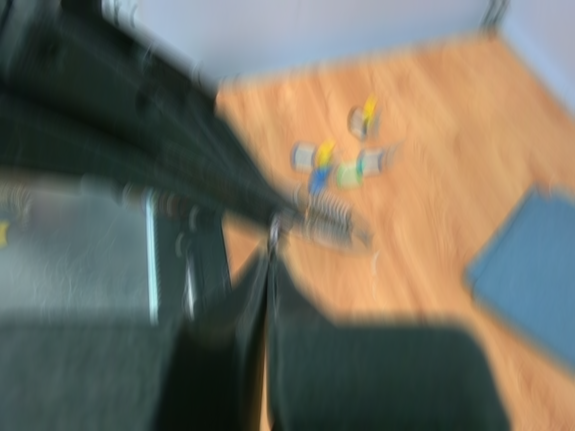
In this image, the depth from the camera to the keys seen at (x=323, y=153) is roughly 66.2 cm.
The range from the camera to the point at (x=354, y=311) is 52.0 cm.
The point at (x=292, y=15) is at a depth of 74.5 cm.
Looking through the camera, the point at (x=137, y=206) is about 63.7 cm away.
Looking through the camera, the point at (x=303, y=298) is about 9.2 cm away.
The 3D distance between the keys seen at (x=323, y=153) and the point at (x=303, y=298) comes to 59.0 cm.
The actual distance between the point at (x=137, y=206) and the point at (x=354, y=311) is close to 42.3 cm.
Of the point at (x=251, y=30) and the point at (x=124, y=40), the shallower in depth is the point at (x=124, y=40).
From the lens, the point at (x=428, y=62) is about 78.6 cm away.
